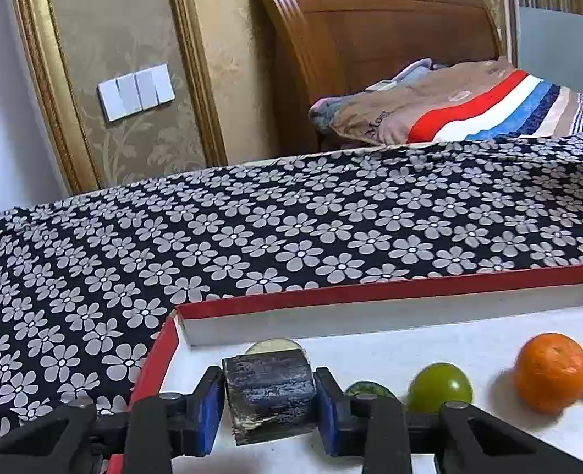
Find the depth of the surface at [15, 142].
744 millimetres
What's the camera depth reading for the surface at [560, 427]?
169 millimetres
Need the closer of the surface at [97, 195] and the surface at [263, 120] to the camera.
the surface at [97, 195]
